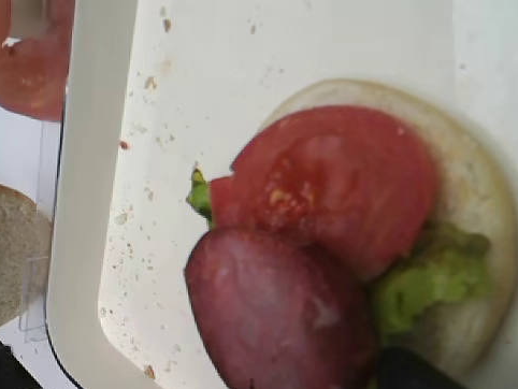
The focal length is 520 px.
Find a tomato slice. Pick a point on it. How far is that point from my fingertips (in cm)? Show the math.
Where the fingertips would meet: at (196, 386), depth ≈ 11.9 cm
Tomato slice: at (334, 182), depth ≈ 13.0 cm
Forward = object depth - fingertip depth = 13.0 - 11.9 = 1.1 cm
Right of the fingertips ≈ 3.4 cm
Down from the fingertips ≈ -4.8 cm
Distance = √(forward² + right² + down²) = √(1.1² + 3.4² + (-4.8)²) = 6.0 cm
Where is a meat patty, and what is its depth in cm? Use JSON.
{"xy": [281, 329], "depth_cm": 13.0}
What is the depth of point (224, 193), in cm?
14.9
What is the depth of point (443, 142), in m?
0.123
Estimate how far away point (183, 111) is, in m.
0.202
